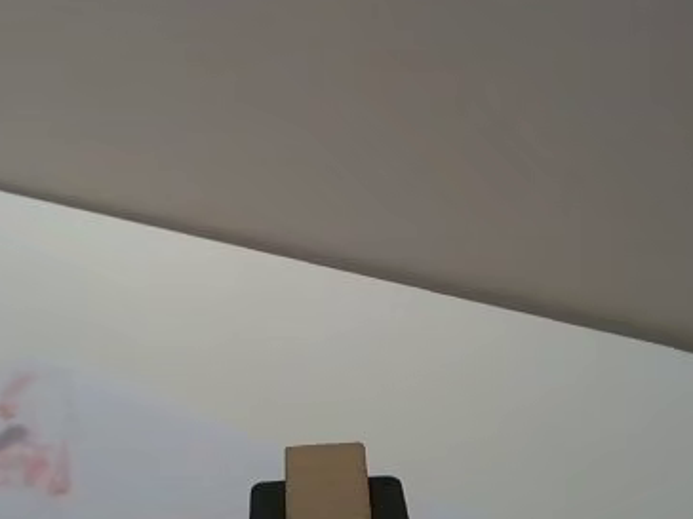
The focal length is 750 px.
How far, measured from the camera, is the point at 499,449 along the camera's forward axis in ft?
1.13

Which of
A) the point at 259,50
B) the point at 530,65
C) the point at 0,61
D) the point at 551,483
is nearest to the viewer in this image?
the point at 551,483

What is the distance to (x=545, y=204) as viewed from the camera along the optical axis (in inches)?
16.25

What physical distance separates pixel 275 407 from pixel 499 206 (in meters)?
0.17

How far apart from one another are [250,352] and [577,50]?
0.721ft

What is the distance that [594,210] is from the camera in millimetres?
401

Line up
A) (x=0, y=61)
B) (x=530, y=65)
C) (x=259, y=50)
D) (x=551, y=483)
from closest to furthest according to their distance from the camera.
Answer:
(x=551, y=483) < (x=530, y=65) < (x=259, y=50) < (x=0, y=61)

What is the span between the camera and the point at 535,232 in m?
0.42

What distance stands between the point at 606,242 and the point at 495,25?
129mm

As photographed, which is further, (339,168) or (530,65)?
(339,168)

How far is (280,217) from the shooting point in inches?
19.66

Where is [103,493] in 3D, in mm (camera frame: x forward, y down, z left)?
(329, 107, 110)

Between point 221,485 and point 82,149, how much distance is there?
30.6 centimetres

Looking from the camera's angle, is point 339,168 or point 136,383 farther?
point 339,168

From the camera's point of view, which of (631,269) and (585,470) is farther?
(631,269)

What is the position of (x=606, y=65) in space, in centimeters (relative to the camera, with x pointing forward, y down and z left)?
(36.0, -9.0, -12.1)

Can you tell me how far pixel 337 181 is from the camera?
0.47m

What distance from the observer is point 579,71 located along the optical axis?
36.7 cm

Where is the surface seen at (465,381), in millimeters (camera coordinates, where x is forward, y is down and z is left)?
(377, 62, -60)

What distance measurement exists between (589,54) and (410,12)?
0.287ft

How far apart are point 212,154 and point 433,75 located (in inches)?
6.50

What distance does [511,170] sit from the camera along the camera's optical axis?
411 millimetres

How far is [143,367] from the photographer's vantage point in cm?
38.9
